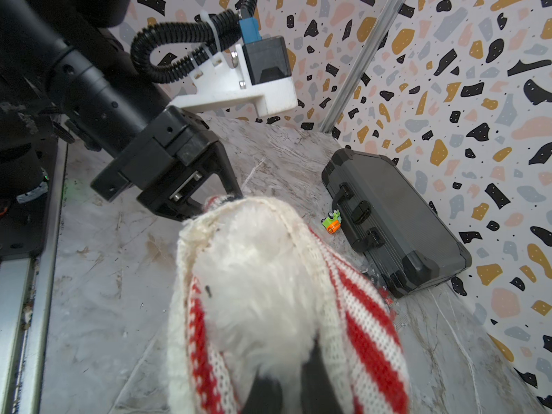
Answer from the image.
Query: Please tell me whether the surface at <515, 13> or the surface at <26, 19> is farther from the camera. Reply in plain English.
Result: The surface at <515, 13>, it's more distant.
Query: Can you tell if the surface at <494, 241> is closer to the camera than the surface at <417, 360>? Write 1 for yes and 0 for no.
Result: 0
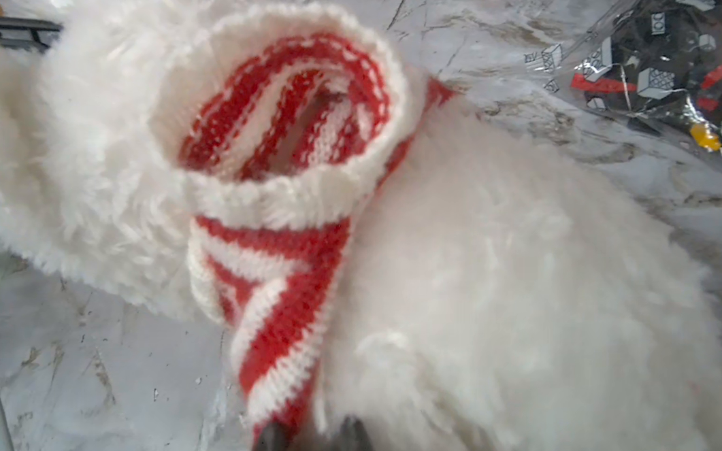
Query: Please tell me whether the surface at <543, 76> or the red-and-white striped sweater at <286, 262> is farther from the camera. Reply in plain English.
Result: The surface at <543, 76>, it's more distant.
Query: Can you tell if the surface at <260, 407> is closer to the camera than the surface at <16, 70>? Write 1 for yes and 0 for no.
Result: 1
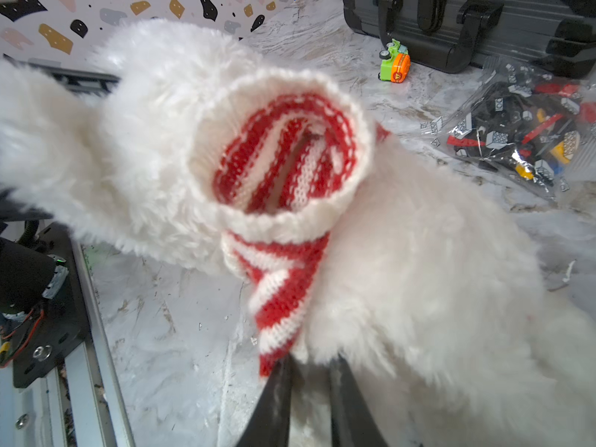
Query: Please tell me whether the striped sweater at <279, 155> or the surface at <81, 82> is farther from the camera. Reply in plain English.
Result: The surface at <81, 82>, it's more distant.
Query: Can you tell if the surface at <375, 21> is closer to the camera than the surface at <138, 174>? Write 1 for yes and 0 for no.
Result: 0
